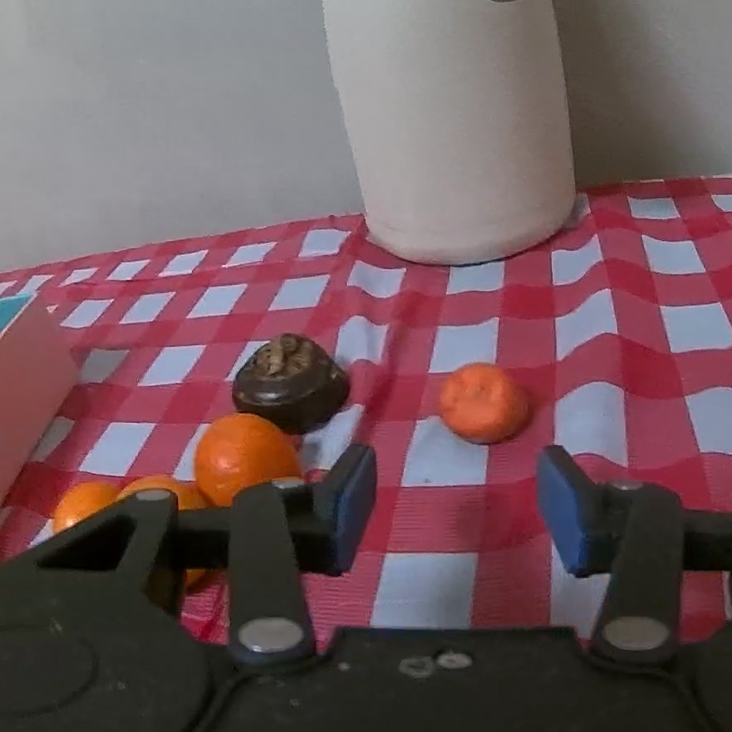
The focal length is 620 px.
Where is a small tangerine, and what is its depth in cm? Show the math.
Position in the image: (483, 401)
Edge pixels: (451, 373), (515, 436)
Apparent span = √((515 - 451)² + (436 - 373)²) = 90 px
Real span ≈ 3.2 cm
Depth = focal length × real span / apparent span = 620 × 3.2 / 90 = 22.0 cm
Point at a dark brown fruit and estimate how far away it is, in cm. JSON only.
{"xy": [292, 387], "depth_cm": 22.9}
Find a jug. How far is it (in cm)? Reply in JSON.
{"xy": [454, 61], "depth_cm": 27.1}
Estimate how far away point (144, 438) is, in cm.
24.7
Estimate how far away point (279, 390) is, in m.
0.23
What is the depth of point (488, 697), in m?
0.05
